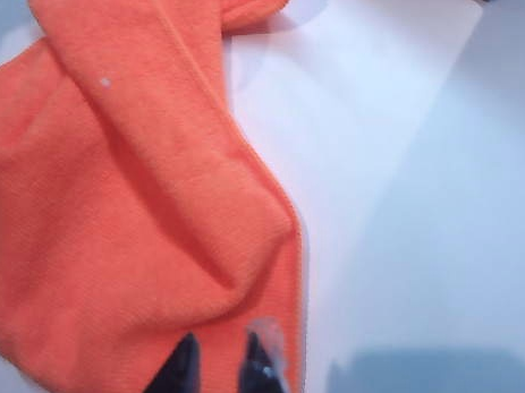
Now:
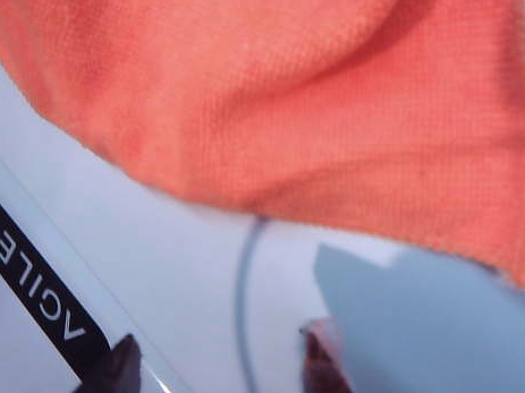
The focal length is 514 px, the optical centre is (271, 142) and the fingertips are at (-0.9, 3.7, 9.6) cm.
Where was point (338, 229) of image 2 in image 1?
out of view
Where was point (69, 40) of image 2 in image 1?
[22, 260]
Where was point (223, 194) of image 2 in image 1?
[104, 392]
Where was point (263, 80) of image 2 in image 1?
[159, 322]
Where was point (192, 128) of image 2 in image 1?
[100, 342]
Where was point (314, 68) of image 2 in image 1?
[191, 321]
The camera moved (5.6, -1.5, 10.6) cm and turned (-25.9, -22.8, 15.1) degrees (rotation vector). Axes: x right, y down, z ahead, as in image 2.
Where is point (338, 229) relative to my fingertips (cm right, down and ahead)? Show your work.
Match in image 1: out of view, so can't triangulate
Estimated depth ≈ 15.0 cm
Right of the camera = (x - centre x) · depth / focal length = (338 - 271) · 15.0 / 514 = 2.0 cm
Down from the camera = (y - centre y) · depth / focal length = (229 - 142) · 15.0 / 514 = 2.5 cm
From the fingertips = (right, down, depth) - fingertips = (2.0, 2.5, 15.0) - (-0.9, 3.7, 9.6) = (2.9, -1.2, 5.4) cm
Between the fingers? no
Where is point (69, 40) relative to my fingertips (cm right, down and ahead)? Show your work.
Match in image 1: (22, 260)
Lens distortion: small
Without the rotation = (22, 260) rotated by (25.9, 22.8, -15.1) degrees = (251, 52)
Shift in x = 251 - 69 = 182 px
Pixels from centre = 251 - 271 = -20 px
Depth = (focal length · move right - pixels from centre · move ahead) / shift = (514 · 5.6 - (-20) · 10.6) / 182 = (2878.4 - (-212)) / 182 = 3090.4 / 182 = 17.0 cm
Right of the camera = (x - centre x) · depth / focal length = (69 - 271) · 17.0 / 514 = -6.7 cm
Down from the camera = (y - centre y) · depth / focal length = (40 - 142) · 17.0 / 514 = -3.4 cm
From the fingertips = (right, down, depth) - fingertips = (-6.7, -3.4, 17.0) - (-0.9, 3.7, 9.6) = (-5.8, -7.1, 7.4) cm
Between the fingers? no
